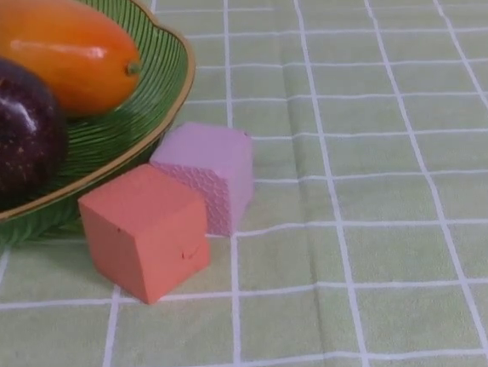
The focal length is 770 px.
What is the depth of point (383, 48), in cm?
52.5
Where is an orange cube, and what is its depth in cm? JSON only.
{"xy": [143, 212], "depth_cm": 31.6}
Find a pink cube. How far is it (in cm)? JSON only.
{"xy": [203, 155], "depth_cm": 34.7}
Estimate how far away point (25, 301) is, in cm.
32.9
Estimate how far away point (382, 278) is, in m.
0.349
